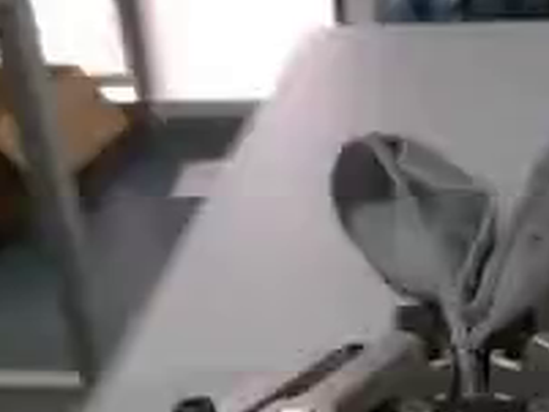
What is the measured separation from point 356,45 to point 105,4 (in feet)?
5.577

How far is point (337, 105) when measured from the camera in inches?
20.63

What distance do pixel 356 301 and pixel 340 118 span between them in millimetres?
169

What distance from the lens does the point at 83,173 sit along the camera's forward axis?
218.3 centimetres

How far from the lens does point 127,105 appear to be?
2280 mm

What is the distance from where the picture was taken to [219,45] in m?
2.163

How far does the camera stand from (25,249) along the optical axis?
1.931 m

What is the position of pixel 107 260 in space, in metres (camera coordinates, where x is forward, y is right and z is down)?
(1.861, -0.317, 0.101)

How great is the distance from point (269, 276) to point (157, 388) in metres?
0.071

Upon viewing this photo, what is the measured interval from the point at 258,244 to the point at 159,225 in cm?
155.0

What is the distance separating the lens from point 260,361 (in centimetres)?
33.7

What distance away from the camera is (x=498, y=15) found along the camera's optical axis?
1.342 m

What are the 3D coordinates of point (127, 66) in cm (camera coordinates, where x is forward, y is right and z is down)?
(224.1, -35.0, -34.2)

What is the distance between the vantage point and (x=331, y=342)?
0.340m

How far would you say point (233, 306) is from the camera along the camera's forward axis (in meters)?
0.368

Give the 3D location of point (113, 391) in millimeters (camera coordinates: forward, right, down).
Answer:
(336, -54, 64)
